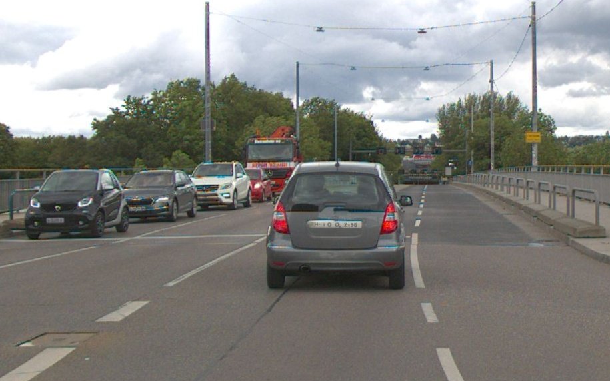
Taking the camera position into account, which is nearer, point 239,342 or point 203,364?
point 203,364

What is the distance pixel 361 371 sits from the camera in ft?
28.0

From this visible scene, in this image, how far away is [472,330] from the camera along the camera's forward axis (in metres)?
10.5

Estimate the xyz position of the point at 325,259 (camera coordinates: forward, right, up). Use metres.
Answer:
(12.71, 0.25, -0.77)

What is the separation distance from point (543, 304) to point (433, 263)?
16.7 ft

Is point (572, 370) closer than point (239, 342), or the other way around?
point (572, 370)

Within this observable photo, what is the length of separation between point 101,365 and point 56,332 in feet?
6.51

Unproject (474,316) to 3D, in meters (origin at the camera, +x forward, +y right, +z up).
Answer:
(11.34, 1.79, -1.28)

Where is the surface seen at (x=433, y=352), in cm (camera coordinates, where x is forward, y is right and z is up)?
(921, 109, -133)

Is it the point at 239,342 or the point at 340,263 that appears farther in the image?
the point at 340,263

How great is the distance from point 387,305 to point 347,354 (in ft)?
10.3

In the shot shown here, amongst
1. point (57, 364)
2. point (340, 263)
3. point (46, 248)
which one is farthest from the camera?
point (46, 248)

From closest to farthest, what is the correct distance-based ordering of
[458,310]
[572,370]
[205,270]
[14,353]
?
[572,370], [14,353], [458,310], [205,270]

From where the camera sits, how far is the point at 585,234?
2149 cm

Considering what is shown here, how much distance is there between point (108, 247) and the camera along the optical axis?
73.1 feet

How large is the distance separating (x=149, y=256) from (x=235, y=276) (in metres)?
4.04

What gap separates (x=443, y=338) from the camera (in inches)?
399

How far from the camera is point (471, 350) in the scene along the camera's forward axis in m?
9.29

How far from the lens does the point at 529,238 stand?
76.4 feet

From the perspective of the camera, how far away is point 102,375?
862 centimetres

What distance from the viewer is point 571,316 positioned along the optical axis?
37.0 ft

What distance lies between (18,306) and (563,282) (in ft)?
22.8

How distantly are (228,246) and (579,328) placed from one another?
1173 centimetres
